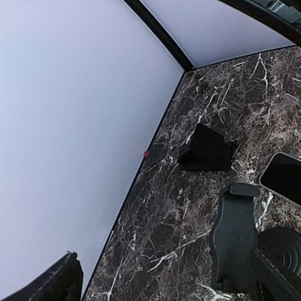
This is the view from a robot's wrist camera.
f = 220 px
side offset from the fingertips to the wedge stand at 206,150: 87 mm right
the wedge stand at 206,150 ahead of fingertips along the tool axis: 321 mm
